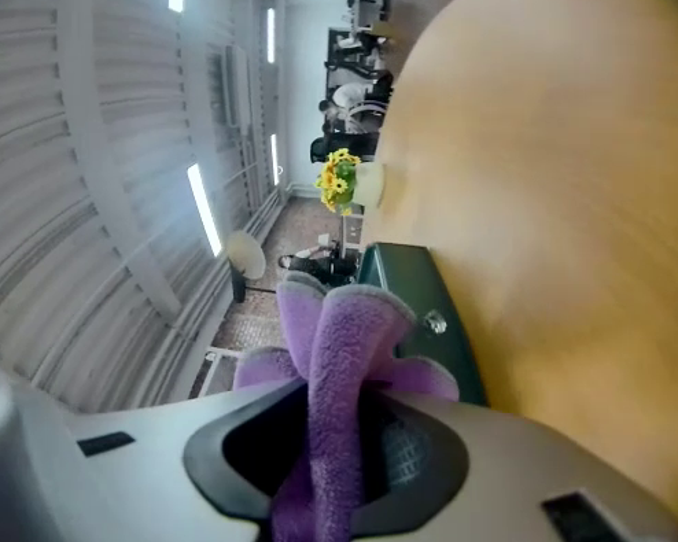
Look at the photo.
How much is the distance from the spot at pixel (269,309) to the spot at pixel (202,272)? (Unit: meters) Around 1.335 meters.
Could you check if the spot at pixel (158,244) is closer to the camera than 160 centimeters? Nope.
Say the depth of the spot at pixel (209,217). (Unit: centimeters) Close to 230.4 centimeters.
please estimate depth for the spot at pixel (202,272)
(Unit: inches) That's 122.1 inches.
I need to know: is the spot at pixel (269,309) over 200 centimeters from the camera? Yep.
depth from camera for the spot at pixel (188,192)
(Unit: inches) Looks like 99.3 inches.
